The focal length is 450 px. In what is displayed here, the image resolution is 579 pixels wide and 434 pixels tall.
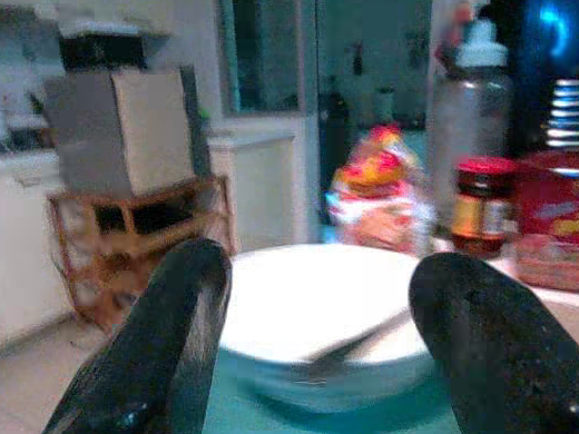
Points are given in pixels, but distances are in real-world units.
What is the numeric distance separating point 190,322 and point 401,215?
1.442 feet

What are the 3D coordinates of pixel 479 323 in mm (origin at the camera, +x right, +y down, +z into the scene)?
(31, 17, 73)

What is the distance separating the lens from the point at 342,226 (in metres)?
0.509

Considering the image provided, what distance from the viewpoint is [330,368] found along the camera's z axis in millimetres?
192

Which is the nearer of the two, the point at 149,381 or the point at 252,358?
the point at 149,381

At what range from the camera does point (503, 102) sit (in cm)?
53.0

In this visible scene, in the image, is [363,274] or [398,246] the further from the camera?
[398,246]

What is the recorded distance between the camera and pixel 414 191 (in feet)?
1.625

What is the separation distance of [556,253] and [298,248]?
25.0cm

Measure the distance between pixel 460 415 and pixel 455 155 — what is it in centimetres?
50.9

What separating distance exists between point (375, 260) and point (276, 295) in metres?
0.078

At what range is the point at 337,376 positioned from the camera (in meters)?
0.193

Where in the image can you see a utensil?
(363, 341)

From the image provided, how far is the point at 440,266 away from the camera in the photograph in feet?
0.299

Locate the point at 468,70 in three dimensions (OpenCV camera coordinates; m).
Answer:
(0.208, -0.170, 0.527)

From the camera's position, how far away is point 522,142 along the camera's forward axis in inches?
22.61

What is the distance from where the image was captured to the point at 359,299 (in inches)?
12.81

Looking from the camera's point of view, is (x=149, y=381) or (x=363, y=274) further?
(x=363, y=274)
